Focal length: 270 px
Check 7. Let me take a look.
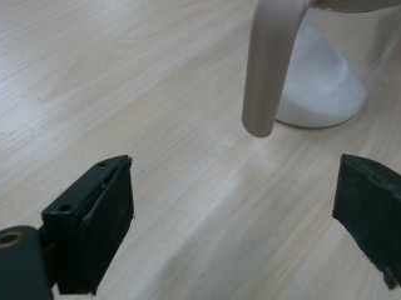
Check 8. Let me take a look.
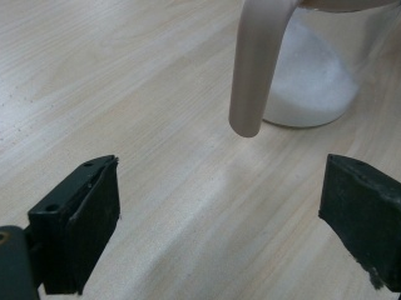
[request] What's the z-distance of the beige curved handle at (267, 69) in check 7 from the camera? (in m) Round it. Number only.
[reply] 0.11
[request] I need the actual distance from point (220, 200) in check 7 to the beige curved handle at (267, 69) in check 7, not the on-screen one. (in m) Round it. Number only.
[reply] 0.07
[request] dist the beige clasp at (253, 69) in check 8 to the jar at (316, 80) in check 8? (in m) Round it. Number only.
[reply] 0.06
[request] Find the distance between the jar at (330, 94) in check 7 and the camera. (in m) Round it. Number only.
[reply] 0.17
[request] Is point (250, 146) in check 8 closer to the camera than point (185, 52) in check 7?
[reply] yep
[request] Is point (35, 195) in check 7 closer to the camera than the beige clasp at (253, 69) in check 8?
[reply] nope
